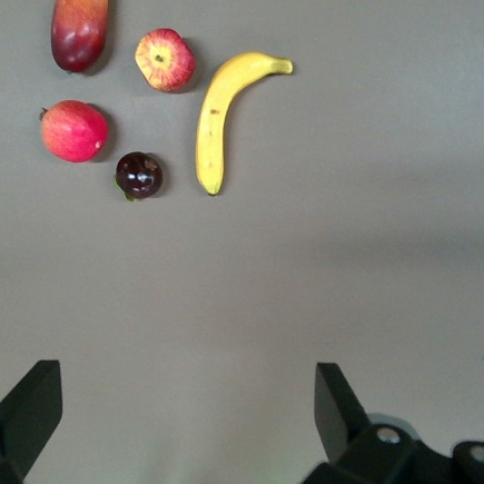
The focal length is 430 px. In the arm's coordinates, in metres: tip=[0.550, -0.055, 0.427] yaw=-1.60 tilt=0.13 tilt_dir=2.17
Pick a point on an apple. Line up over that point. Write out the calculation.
Apple: at (165, 61)
Going straight down, the gripper lands at: (239, 215)
Error right in the picture ≈ -0.082 m
Error up in the picture ≈ 0.192 m
Picture right, in the arm's axes = (cos(yaw), sin(yaw)) = (cos(-1.60), sin(-1.60)) = (-0.029, -1.000)
Picture up, in the arm's axes = (-sin(yaw), cos(yaw)) = (1.000, -0.029)
Move = error right × picture right + error up × picture up = -0.082 × (-0.029, -1.000) + 0.192 × (1.000, -0.029) = (0.194, 0.076) m
New position = tip + move = (0.550, -0.055) + (0.194, 0.076) = (0.744, 0.021) m
Distance to move = √(0.194² + 0.076²) = 0.208 m
Lined up before moving (within 0.02 m)? 0.208 ≥ 0.02, so no
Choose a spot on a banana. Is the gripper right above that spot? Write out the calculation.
Banana: at (245, 69)
Going straight down, the gripper lands at: (239, 215)
Error right in the picture ≈ 0.010 m
Error up in the picture ≈ 0.185 m
Picture right, in the arm's axes = (cos(yaw), sin(yaw)) = (cos(-1.60), sin(-1.60)) = (-0.029, -1.000)
Picture up, in the arm's axes = (-sin(yaw), cos(yaw)) = (1.000, -0.029)
Move = error right × picture right + error up × picture up = 0.010 × (-0.029, -1.000) + 0.185 × (1.000, -0.029) = (0.185, -0.015) m
New position = tip + move = (0.550, -0.055) + (0.185, -0.015) = (0.735, -0.070) m
Distance to move = √(0.185² + (-0.015)²) = 0.186 m
Lined up (within 0.02 m)? 0.186 ≥ 0.02, so no
